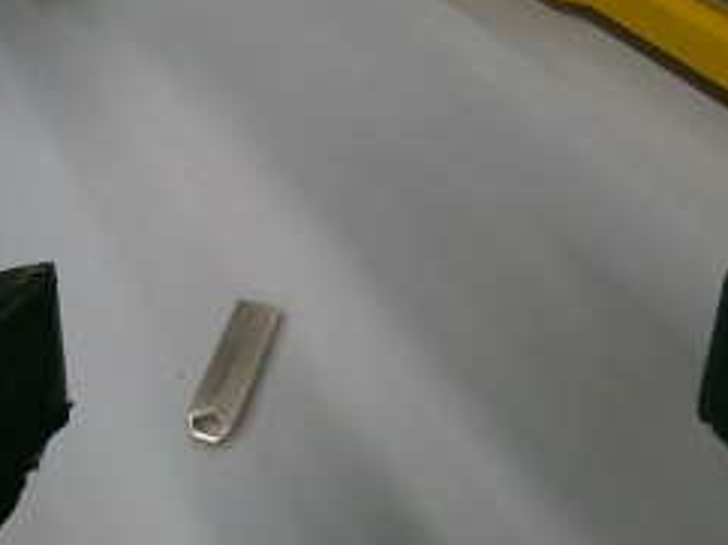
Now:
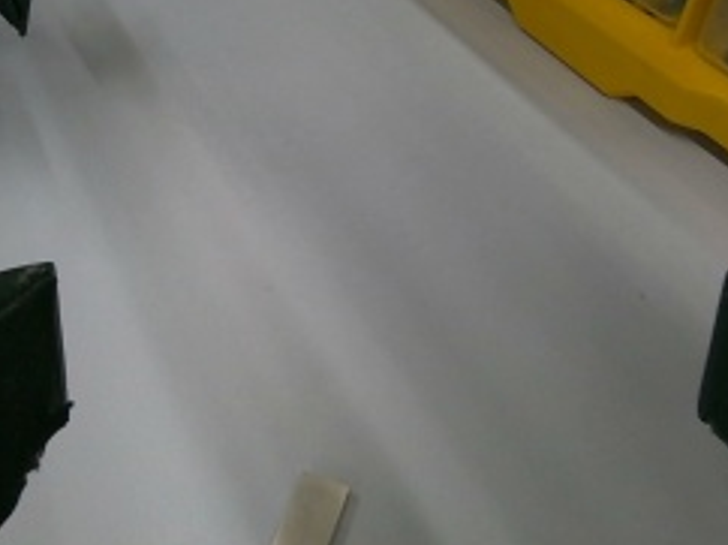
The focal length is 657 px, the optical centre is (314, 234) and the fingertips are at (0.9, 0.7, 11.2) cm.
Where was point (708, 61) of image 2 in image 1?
out of view
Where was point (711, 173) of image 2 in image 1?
[599, 42]
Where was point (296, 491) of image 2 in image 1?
[234, 313]
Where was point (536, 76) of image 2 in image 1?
out of view
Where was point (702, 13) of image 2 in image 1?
out of view
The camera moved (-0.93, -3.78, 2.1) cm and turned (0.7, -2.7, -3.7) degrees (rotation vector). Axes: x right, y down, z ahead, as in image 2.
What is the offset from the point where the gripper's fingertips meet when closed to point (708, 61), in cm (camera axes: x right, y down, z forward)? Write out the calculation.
Match in image 1: out of view, so can't triangulate
Depth by eye ≈ 19.4 cm
Right of the camera ≈ 11.8 cm
Down from the camera ≈ -5.1 cm
From the fingertips = (right, down, depth) - fingertips = (11.8, -5.1, 19.4) - (0.9, 0.7, 11.2) = (10.9, -5.8, 8.2) cm
If I closed now, would that point be between the fingertips? no
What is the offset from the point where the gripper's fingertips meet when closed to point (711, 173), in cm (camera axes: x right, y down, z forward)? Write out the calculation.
Match in image 1: (599, 42)
Lens distortion: small
Without the rotation = (599, 42) rotated by (-0.7, 2.7, 3.7) degrees = (647, 67)
Disparity in y = 67 - 173 = -106 px
Pixels from centre = 67 - 234 = -167 px
Depth = (focal length · move down - pixels from centre · move ahead) / disparity = (657 · (-3.78) - (-167) · 2.1) / (-106) = (-2483.46 - (-350.7)) / (-106) = -2132.76 / (-106) = 20.1 cm
Right of the camera ≈ 12.3 cm
Down from the camera ≈ -1.9 cm
From the fingertips = (right, down, depth) - fingertips = (12.3, -1.9, 20.1) - (0.9, 0.7, 11.2) = (11.4, -2.6, 8.9) cm
If I closed now, would that point be between the fingertips? no
